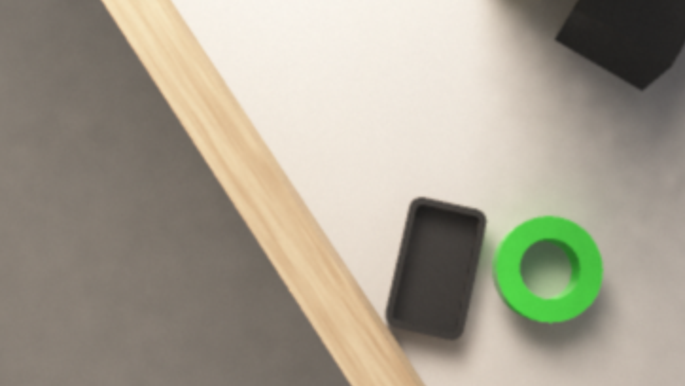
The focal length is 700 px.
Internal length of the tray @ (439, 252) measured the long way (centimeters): 6.4
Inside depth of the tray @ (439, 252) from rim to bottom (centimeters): 0.8
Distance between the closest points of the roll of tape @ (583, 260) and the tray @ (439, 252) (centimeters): 0.9
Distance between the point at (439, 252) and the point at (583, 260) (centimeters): 7.6
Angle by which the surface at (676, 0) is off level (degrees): 0
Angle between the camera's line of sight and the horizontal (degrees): 80
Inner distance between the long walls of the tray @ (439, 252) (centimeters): 3.5
